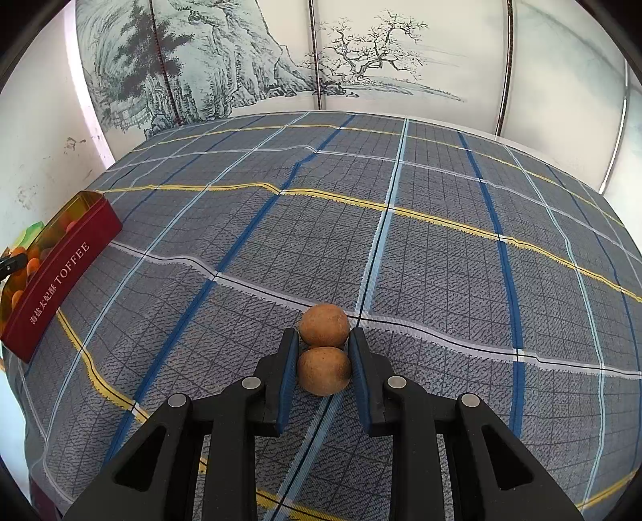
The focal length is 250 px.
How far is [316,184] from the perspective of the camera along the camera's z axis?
0.778 feet

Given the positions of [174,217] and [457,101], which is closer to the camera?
[174,217]

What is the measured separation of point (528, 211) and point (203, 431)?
33.1cm

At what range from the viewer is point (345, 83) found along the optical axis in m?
0.507

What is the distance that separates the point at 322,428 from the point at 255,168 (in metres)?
0.280

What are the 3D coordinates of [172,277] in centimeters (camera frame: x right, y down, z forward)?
(-11.7, 0.5, 16.9)

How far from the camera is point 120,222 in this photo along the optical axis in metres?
0.231

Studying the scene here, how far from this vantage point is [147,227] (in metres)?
0.222

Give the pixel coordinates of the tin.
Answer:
(60, 273)

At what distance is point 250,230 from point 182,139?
0.461 m

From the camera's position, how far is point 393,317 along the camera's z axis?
137 millimetres

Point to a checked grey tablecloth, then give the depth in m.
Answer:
[441,257], 0.165 m

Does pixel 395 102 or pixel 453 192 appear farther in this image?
pixel 395 102

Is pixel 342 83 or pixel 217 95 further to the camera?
pixel 217 95

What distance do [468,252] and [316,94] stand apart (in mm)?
620

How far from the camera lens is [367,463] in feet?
0.288

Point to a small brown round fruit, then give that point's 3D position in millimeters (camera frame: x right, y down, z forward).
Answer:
(323, 371), at (1, 44, 103)

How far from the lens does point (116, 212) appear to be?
10.36 inches

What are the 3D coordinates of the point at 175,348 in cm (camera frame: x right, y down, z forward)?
(-9.1, 4.8, 13.1)

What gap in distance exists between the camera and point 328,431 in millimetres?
100
